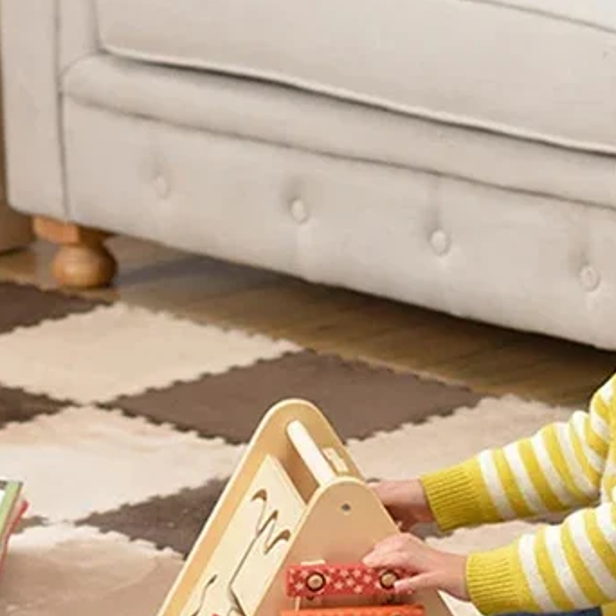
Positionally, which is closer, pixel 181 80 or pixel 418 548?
pixel 418 548

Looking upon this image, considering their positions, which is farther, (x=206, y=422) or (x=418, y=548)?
(x=206, y=422)

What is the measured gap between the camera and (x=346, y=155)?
5292mm

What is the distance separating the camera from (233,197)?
5.54 m

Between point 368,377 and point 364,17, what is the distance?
14.2 inches

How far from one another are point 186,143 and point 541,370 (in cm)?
55

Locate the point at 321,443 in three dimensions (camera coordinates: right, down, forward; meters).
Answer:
(0.01, 0.10, 3.69)

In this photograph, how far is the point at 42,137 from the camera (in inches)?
231

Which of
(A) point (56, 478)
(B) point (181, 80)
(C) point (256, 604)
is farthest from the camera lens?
(B) point (181, 80)

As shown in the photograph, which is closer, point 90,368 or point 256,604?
point 256,604

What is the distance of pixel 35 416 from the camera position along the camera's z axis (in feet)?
16.5

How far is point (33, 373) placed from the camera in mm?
5281

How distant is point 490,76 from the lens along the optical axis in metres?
4.94

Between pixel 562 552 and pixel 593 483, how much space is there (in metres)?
0.27

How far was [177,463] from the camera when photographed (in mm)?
4739

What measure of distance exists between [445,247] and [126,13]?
1.88 feet

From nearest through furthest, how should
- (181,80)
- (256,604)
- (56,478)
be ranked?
(256,604) < (56,478) < (181,80)

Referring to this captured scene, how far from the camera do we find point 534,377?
523 cm

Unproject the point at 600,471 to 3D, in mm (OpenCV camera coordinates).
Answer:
(205, 114, 3628)

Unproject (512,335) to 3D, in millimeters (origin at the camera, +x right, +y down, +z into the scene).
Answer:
(217, 30, 5501)

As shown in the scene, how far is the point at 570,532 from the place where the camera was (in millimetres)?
3385

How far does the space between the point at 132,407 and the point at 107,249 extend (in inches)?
36.9

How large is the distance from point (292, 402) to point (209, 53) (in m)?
1.82
